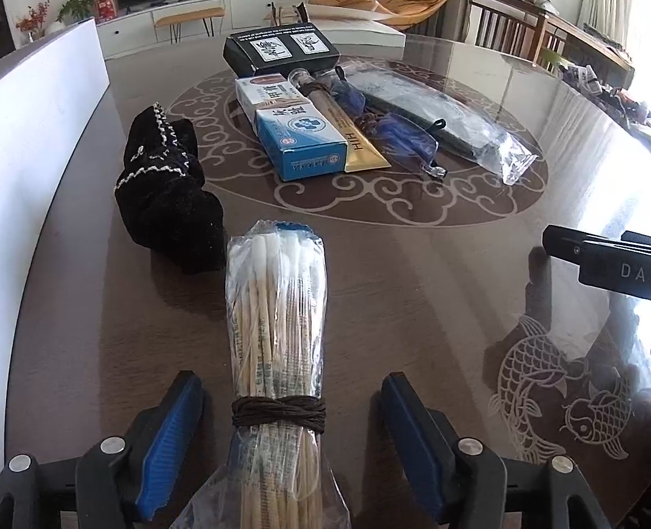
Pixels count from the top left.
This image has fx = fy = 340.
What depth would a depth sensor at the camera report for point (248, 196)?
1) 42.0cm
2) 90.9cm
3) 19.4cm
3
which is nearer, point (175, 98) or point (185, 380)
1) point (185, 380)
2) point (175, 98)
1
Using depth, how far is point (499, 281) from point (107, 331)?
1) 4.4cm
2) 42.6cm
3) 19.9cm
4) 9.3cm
3
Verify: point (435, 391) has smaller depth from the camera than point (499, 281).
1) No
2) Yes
2
